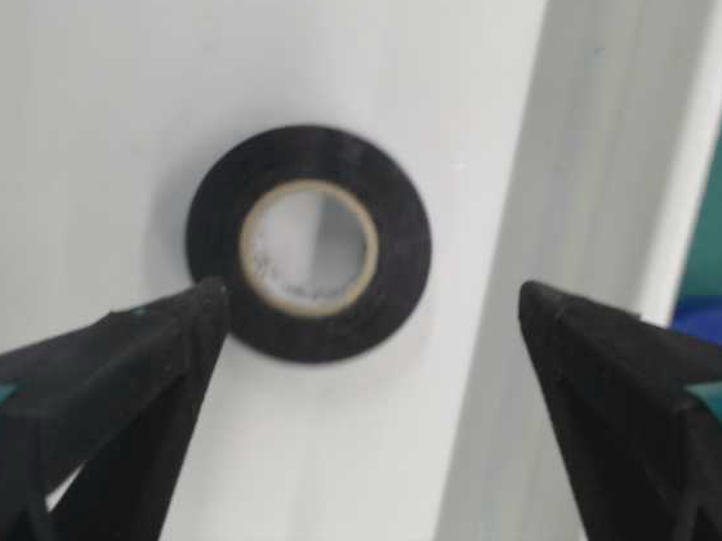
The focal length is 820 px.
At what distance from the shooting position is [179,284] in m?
0.244

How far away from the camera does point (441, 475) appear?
25.3 cm

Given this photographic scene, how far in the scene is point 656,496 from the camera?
12.7 cm

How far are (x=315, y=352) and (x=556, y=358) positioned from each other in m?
0.092

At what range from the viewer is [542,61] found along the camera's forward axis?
230mm

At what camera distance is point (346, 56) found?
0.231 metres

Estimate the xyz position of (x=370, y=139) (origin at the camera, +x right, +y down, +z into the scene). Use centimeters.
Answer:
(0.3, -3.7, 23.5)

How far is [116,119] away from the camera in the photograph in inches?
9.28

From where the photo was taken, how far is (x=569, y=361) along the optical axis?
140 mm

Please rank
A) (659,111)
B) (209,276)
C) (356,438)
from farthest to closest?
(356,438) → (209,276) → (659,111)

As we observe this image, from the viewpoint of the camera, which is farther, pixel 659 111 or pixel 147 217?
pixel 147 217

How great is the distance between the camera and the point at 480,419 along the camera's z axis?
0.818ft

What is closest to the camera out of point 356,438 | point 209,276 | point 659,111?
point 659,111

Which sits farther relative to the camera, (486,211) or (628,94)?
(486,211)

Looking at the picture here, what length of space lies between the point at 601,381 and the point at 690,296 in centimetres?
12.8

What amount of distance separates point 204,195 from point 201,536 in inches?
4.42

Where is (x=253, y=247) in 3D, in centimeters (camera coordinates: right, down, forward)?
(-2.9, -0.6, 22.2)

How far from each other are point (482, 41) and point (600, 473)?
138 millimetres

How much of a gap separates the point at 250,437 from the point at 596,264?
0.377 feet

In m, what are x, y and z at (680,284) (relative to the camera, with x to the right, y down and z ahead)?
(0.094, 0.004, 0.241)

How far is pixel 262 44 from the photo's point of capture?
0.231 m

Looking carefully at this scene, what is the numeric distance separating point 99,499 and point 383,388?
129mm

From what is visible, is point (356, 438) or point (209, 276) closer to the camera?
point (209, 276)
